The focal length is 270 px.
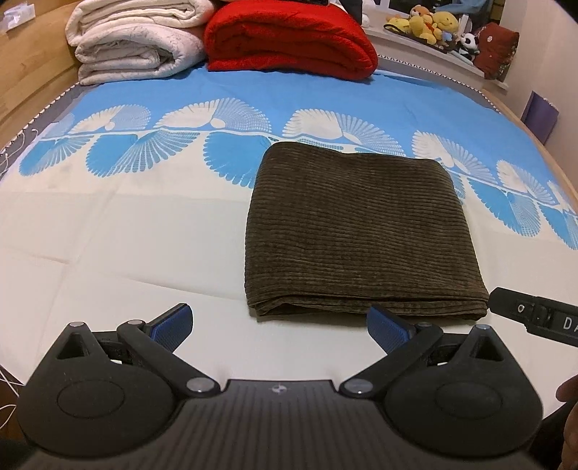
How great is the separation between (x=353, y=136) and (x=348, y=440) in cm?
59.4

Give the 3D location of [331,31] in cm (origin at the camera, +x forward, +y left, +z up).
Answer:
(61.8, -14.7, 64.4)

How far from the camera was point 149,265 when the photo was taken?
1.063 ft

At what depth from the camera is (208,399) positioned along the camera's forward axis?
54 millimetres

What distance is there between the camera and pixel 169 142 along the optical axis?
0.494 metres

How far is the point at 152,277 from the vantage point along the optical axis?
314 millimetres

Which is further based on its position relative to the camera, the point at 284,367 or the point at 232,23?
the point at 232,23

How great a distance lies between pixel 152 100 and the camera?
0.626 m

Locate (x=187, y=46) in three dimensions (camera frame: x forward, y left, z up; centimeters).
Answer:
(66.2, 31.5, 64.8)

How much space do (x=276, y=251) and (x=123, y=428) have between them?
25.7cm

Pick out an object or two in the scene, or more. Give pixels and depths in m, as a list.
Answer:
- folded white blanket [134,39]: 0.602 m
- folded red blanket [292,39]: 0.654 m

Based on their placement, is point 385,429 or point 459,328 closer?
point 385,429

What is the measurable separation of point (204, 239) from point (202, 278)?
6.2cm

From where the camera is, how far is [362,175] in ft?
1.264

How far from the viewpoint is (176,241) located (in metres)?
0.350

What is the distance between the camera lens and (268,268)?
28.3 cm

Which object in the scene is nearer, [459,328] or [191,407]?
[191,407]

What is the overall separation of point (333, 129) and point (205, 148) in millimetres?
286
